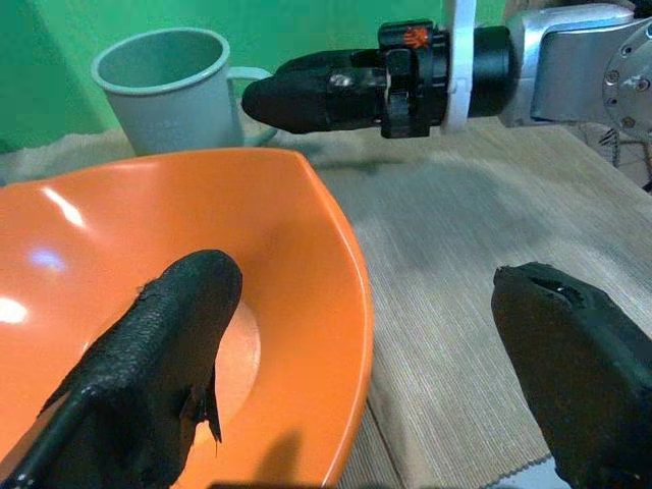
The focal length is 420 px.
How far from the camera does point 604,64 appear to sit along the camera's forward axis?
0.186 m

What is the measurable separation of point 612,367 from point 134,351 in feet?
0.237

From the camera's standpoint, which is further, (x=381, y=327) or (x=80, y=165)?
(x=80, y=165)

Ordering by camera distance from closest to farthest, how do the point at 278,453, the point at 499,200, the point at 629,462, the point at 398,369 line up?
the point at 629,462 → the point at 278,453 → the point at 398,369 → the point at 499,200

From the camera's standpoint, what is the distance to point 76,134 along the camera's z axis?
0.338 m

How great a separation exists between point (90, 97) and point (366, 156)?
0.226 metres

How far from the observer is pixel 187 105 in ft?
0.788

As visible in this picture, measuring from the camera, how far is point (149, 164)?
0.212 m

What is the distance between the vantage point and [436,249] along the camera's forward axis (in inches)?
9.32

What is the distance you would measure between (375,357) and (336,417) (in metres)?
0.079

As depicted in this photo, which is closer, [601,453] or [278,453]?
[601,453]

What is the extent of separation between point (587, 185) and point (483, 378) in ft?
0.510

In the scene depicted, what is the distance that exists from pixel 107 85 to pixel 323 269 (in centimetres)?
17.0

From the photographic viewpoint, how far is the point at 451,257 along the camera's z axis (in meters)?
0.232

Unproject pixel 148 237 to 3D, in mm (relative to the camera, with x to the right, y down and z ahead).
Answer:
(-94, -5, 217)

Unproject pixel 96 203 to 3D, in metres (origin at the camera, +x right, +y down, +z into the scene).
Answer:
(-0.118, -0.023, 0.210)

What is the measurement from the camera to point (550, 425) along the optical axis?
0.263 ft

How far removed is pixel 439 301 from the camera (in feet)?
0.705

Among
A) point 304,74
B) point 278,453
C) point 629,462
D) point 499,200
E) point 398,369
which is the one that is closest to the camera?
point 629,462

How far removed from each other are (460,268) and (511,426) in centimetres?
8.4

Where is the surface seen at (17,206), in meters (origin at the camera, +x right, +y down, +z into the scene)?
(-0.149, -0.020, 0.197)

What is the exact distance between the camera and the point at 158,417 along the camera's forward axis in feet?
0.207

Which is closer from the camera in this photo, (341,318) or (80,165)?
(341,318)
